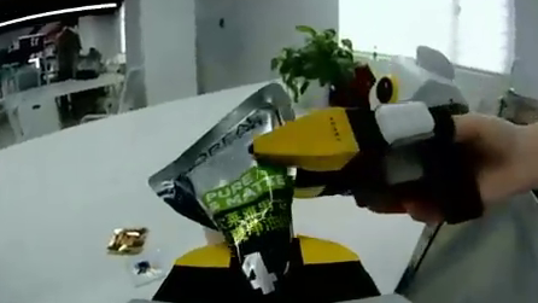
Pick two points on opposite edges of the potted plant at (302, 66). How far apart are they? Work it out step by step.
Real size ≈ 37.7 cm
Endpoints: (272, 68), (357, 64)
Size in pixels = √((357 - 272)² + (68 - 64)²) = 85 px
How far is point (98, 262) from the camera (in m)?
0.292
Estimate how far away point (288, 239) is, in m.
0.101
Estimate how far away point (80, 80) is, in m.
2.452
